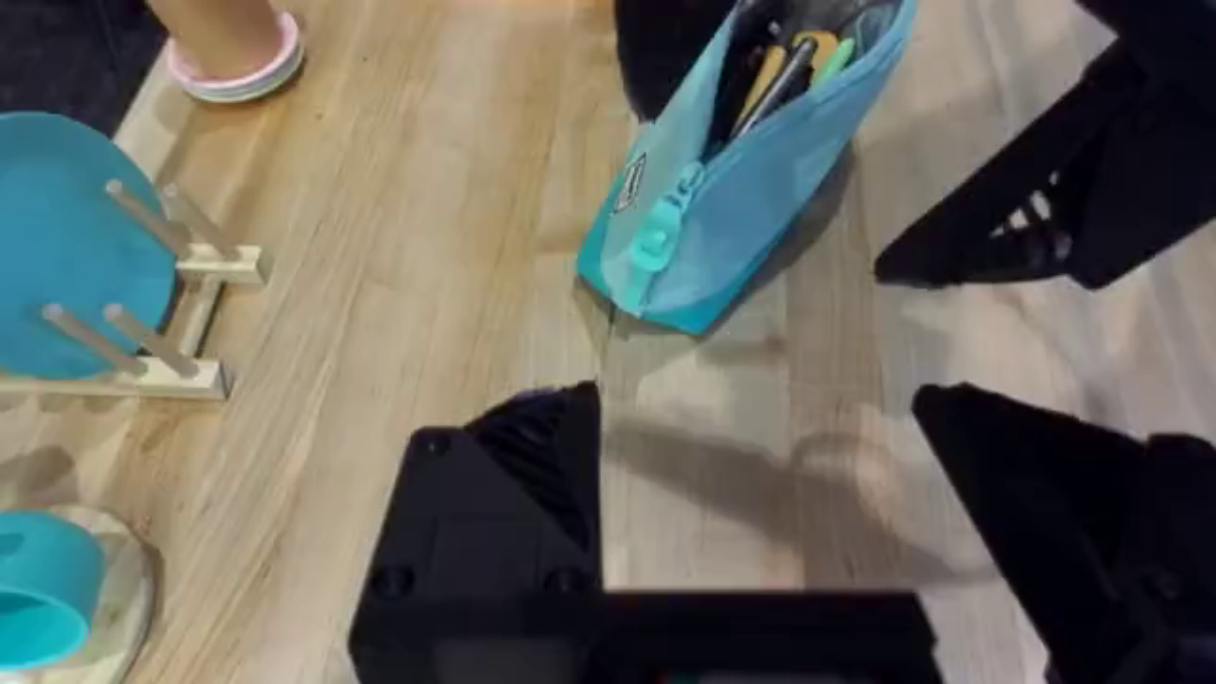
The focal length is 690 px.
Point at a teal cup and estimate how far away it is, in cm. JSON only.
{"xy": [52, 559], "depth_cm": 23.6}
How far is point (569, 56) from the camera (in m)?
0.448
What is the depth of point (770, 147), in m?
0.298
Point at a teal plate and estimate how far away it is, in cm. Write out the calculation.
Location: (86, 263)
Opposite edges: (87, 128), (87, 377)
Size in pixels = 377 - 128 = 249 px
True size ≈ 11.1 cm
Distance = focal length * true size / size in pixels = 690 * 11.1 / 249 = 30.8 cm
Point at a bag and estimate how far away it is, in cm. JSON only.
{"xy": [698, 209], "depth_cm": 29.3}
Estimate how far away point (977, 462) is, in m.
0.139
